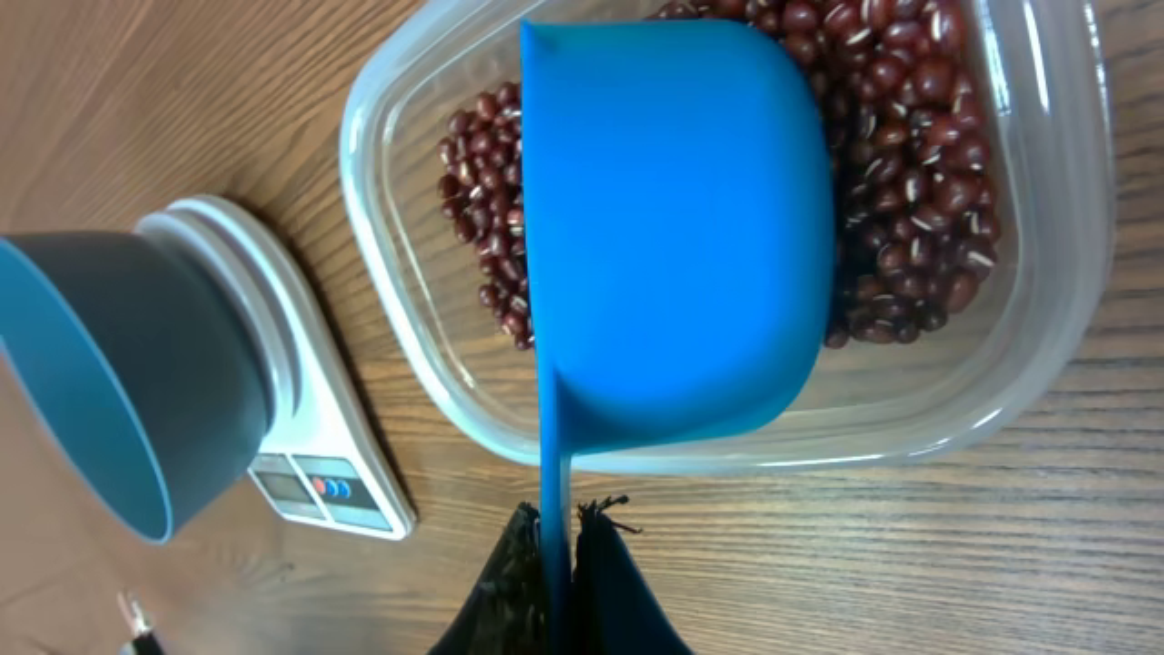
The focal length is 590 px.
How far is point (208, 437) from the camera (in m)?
0.27
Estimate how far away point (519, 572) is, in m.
0.07
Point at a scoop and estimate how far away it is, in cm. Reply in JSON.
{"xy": [681, 246], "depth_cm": 9.7}
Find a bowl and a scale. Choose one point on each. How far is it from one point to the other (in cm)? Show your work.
Bowl: pixel (899, 403), depth ≈ 17.5 cm
Scale: pixel (321, 472), depth ≈ 35.4 cm
Difference across the image ≈ 25.9 cm
Depth difference = 35.4 − 17.5 = 17.9 cm
Total distance = √(difference across the image² + depth difference²) = √(25.9² + 17.9²) = 31.5 cm
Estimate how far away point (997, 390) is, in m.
0.16
